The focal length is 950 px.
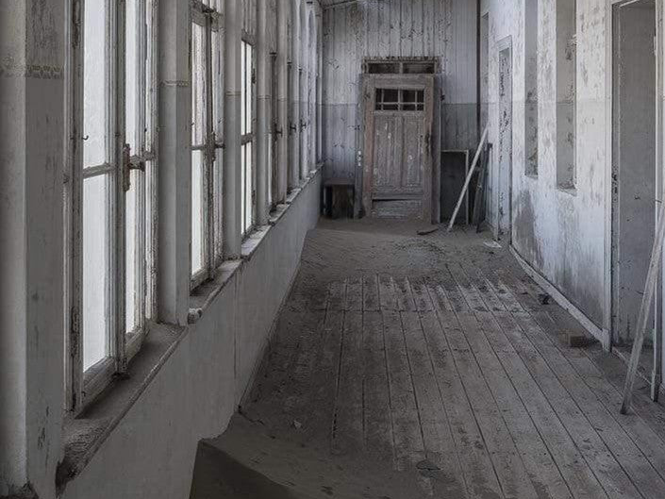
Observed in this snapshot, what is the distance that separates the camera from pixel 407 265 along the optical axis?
9.43 metres

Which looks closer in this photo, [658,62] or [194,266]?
[194,266]

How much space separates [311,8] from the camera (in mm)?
11251

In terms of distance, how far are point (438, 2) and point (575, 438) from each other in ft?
31.0

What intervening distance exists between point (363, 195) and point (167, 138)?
1003 cm

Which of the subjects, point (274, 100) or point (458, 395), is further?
point (274, 100)

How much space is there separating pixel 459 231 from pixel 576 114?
5.33 m

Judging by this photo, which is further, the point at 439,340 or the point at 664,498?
the point at 439,340

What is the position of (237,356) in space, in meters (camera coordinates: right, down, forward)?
(-0.45, 0.50, 4.59)

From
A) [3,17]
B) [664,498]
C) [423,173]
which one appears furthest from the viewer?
[423,173]

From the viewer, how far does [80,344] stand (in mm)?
2307

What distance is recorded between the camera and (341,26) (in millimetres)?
13068

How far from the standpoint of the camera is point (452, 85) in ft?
42.7

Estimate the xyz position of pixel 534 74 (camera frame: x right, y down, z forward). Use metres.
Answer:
(2.02, -1.76, 9.41)

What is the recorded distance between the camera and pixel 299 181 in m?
9.85

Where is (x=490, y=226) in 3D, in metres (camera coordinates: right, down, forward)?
(2.00, -0.30, 12.00)

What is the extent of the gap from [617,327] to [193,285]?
3093 millimetres

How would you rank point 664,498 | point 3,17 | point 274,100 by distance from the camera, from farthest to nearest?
point 274,100 → point 664,498 → point 3,17

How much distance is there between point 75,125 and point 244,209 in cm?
341

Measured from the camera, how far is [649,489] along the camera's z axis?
3.91 m

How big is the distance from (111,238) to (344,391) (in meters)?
2.78

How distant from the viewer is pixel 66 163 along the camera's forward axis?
2.21m

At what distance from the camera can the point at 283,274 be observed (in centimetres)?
717
